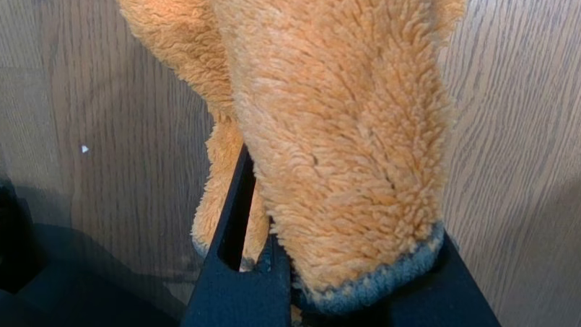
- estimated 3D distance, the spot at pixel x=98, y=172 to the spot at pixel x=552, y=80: 42.6 cm
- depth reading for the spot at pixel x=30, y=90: 43.3 cm
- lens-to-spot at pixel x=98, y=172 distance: 47.1 cm
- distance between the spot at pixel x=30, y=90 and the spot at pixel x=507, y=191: 45.5 cm
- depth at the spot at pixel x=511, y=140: 41.0 cm
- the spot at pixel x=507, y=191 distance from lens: 43.3 cm
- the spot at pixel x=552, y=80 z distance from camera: 38.2 cm
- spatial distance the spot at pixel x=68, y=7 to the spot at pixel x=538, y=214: 46.3 cm
